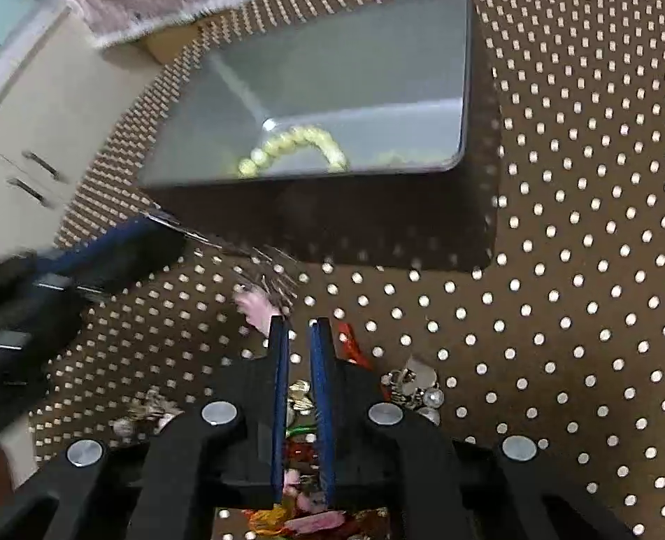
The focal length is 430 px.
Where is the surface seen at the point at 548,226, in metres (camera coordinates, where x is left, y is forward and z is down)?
(-0.088, 0.158, -0.015)

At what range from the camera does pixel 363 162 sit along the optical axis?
0.208m

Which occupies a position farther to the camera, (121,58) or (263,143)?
(121,58)

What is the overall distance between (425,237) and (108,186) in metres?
0.281

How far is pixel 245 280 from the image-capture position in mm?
213

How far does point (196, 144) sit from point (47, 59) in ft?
2.919

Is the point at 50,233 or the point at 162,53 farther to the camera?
the point at 162,53

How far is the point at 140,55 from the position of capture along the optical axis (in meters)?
0.978

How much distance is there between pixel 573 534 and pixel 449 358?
0.103 meters

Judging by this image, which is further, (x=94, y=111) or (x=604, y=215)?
(x=94, y=111)

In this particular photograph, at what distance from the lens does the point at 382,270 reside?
0.184 meters

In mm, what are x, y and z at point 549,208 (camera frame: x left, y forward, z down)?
(-90, 161, -23)

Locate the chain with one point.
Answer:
[225,250]

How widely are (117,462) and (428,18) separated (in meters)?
0.185

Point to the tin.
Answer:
(330, 61)

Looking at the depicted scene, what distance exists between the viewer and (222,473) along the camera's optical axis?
0.069 m

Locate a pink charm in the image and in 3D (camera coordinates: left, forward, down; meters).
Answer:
(256,310), at (0.035, 0.198, 0.019)

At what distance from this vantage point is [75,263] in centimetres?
11.5

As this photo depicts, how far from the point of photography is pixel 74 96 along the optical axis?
81.8cm

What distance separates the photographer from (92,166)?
352mm
